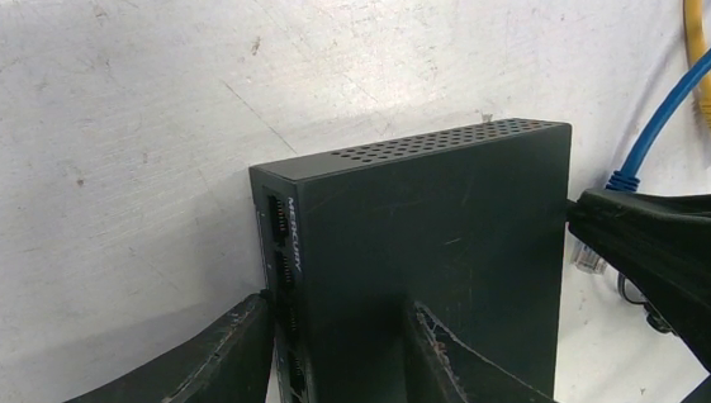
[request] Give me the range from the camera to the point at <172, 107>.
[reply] Approx. 0.130 meters
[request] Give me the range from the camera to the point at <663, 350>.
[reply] Approx. 0.305 meters
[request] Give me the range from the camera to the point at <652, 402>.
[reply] Approx. 0.312 meters
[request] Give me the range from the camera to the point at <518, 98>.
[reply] Approx. 0.195 meters
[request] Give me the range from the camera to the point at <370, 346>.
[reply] Approx. 0.145 meters
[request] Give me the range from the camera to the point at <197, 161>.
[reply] Approx. 0.135 meters
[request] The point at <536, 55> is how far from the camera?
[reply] Approx. 0.196 meters
